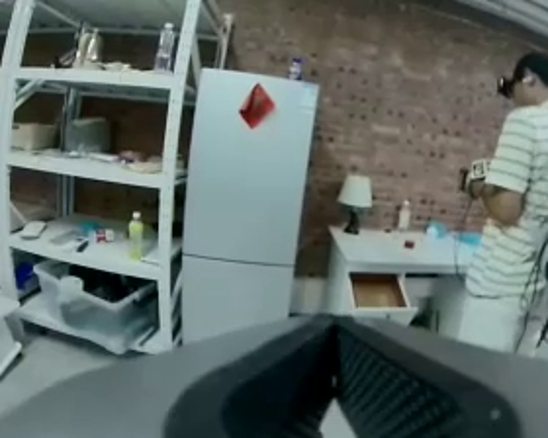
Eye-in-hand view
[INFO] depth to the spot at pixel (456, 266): 146.3 centimeters
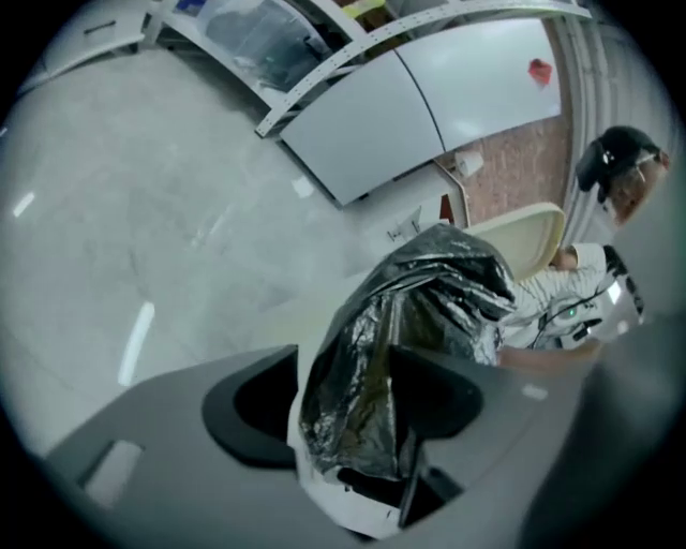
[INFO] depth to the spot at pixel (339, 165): 75.3 centimeters
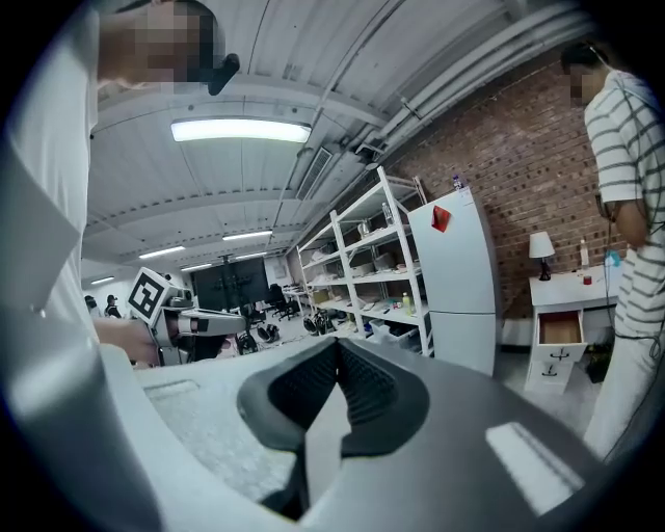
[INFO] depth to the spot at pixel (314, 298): 321.1 centimeters
